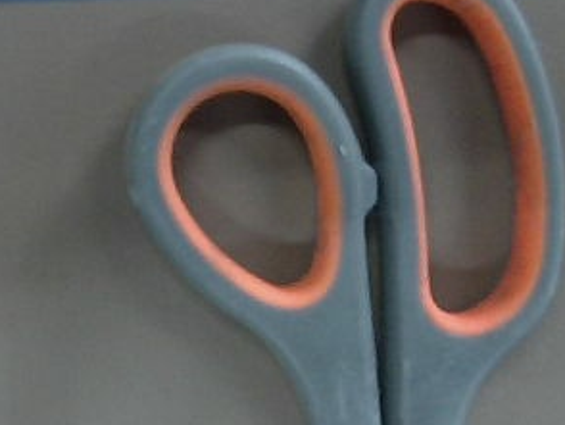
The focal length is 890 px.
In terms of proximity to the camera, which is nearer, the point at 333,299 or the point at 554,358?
the point at 333,299

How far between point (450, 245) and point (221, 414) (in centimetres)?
5.5

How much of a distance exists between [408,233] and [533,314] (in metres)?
0.031

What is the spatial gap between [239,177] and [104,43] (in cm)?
3.5

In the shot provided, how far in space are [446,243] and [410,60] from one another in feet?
0.118

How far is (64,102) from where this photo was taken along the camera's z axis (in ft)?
0.521

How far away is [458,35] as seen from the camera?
174 mm

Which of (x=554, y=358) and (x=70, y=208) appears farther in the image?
(x=554, y=358)

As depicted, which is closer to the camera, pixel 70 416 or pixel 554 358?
pixel 70 416

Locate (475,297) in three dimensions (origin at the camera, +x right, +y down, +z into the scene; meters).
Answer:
(0.037, 0.017, 0.180)

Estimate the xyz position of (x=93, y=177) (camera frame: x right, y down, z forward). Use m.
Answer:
(-0.035, -0.006, 0.161)

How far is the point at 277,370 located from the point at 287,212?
0.100ft

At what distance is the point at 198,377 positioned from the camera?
6.68 inches

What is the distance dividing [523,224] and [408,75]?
3.7 centimetres

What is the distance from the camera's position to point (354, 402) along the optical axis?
0.167 metres

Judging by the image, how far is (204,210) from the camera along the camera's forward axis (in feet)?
0.547

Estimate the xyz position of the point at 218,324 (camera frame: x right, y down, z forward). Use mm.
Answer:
(-12, 21, 169)

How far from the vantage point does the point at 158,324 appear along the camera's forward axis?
0.548ft

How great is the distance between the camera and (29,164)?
159 millimetres

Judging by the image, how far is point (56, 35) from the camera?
157 mm

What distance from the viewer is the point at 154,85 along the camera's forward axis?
0.527 feet
